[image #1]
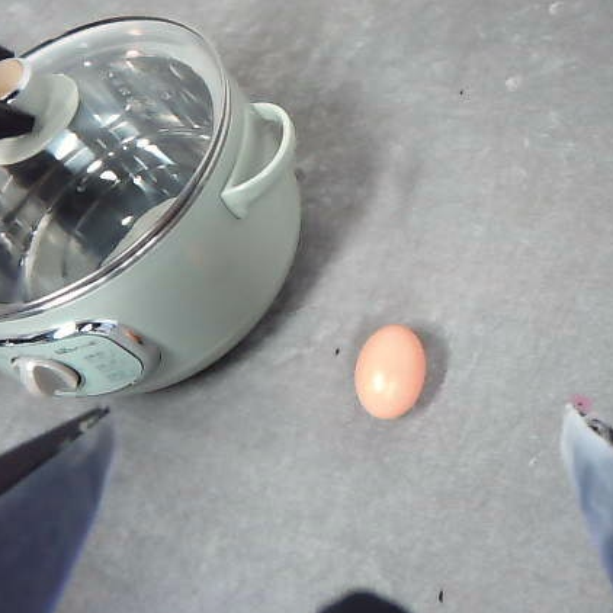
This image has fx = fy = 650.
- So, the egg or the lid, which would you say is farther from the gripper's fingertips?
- The lid.
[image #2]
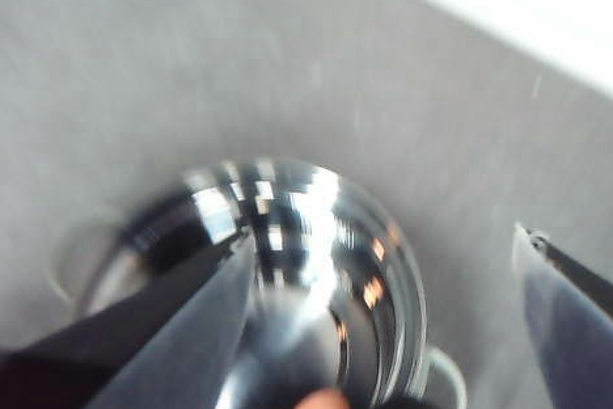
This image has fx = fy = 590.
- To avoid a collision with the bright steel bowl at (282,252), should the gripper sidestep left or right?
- Right.
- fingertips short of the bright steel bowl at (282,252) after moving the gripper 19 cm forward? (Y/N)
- Y.
